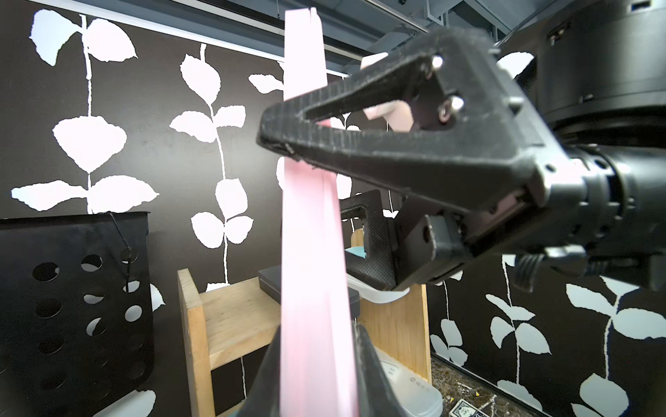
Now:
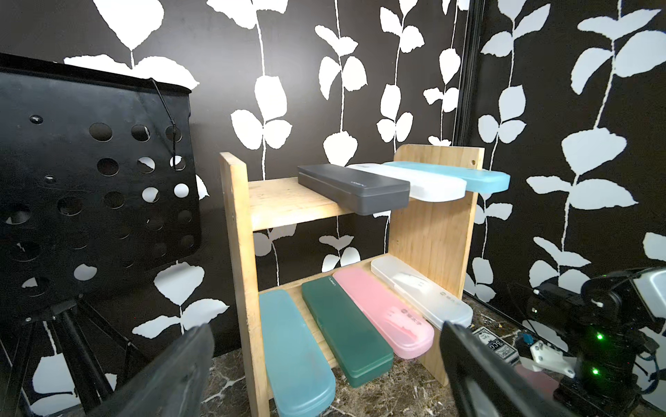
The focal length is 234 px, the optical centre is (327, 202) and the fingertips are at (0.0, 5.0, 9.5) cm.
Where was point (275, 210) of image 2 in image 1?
[234, 338]
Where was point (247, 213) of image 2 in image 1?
[205, 353]
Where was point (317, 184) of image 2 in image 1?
[276, 295]
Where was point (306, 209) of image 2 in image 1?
[266, 333]
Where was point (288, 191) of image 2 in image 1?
[248, 304]
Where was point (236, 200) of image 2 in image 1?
[192, 343]
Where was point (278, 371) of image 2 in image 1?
out of view
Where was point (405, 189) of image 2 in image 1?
[355, 301]
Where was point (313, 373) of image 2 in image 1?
out of view
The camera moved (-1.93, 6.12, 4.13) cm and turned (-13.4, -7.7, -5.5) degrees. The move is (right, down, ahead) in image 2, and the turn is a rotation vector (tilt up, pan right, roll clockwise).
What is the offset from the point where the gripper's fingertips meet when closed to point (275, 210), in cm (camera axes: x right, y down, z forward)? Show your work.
In image 1: (234, 338)
Lens distortion: small, but non-square pixels can throw off triangulation
Depth: about 25.8 cm
Right of the camera = (x - centre x) * depth / focal length = (275 - 327) * 25.8 / 234 = -5.7 cm
Down from the camera = (y - centre y) * depth / focal length = (210 - 202) * 25.8 / 234 = 0.9 cm
Offset = (right, down, depth) - fingertips = (-5.7, 0.9, 25.8) - (0.0, 5.0, 9.5) = (-5.7, -4.1, 16.3) cm
If I closed now, would that point be between the fingertips? no
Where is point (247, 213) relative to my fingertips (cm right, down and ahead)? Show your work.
In image 1: (205, 353)
Lens distortion: small, but non-square pixels can throw off triangulation
Depth: about 23.0 cm
Right of the camera = (x - centre x) * depth / focal length = (247 - 327) * 23.0 / 234 = -7.9 cm
Down from the camera = (y - centre y) * depth / focal length = (213 - 202) * 23.0 / 234 = 1.1 cm
Offset = (right, down, depth) - fingertips = (-7.9, 1.1, 23.0) - (0.0, 5.0, 9.5) = (-7.9, -3.9, 13.5) cm
If I closed now, would that point be between the fingertips? no
